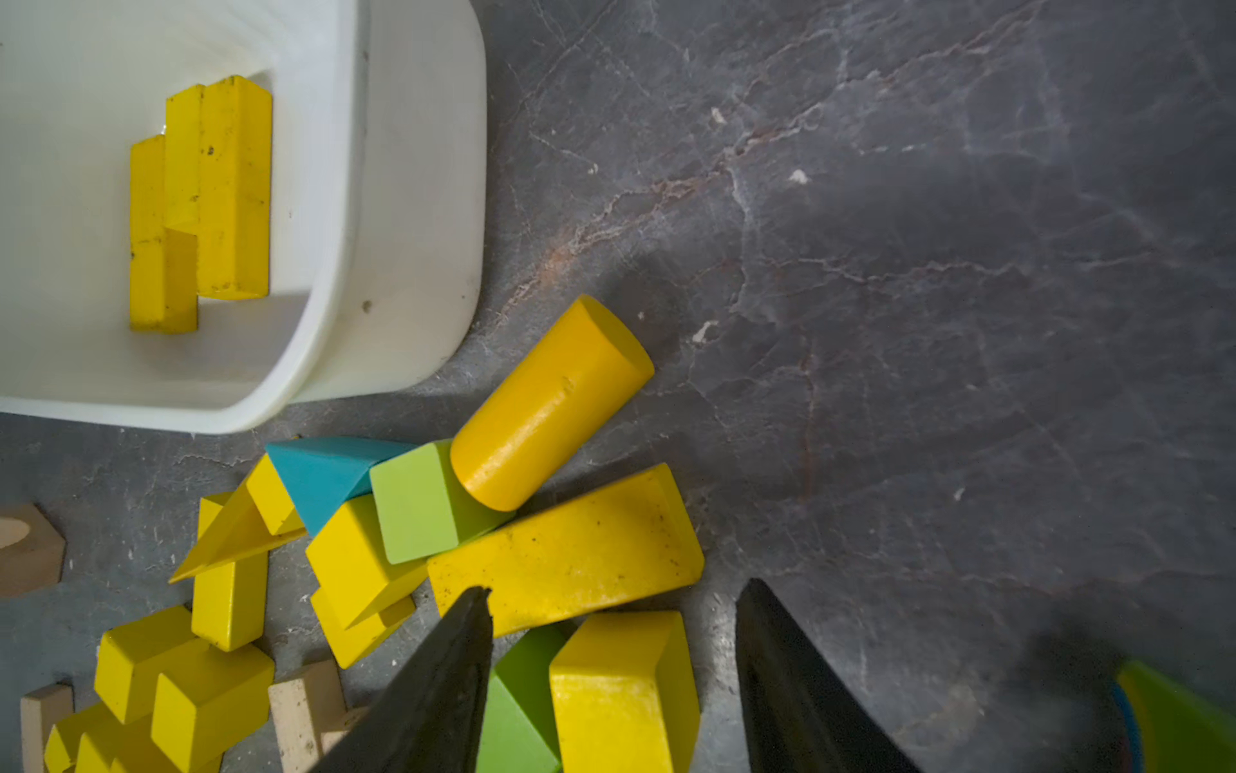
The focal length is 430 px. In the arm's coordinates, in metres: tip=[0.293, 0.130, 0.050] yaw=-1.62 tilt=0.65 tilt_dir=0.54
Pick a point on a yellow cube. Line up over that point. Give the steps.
Yellow cube: at (622, 690)
Going straight down, the gripper lands at: (646, 578)
Offset right in the image ≈ -0.002 m
Offset up in the image ≈ -0.020 m
Image right, in the arm's axes = (cos(yaw), sin(yaw)) = (cos(-1.62), sin(-1.62)) = (-0.049, -0.999)
Image up, in the arm's axes = (-sin(yaw), cos(yaw)) = (0.999, -0.049)
Move = offset right × image right + offset up × image up = -0.002 × (-0.049, -0.999) + (-0.020) × (0.999, -0.049) = (-0.020, 0.003) m
Target = tip + move = (0.293, 0.130) + (-0.020, 0.003) = (0.273, 0.133) m
Length of the move = √((-0.020)² + 0.003²) = 0.02022 m
Already lined up (within 0.02 m)? 0.02022 ≥ 0.02, so no
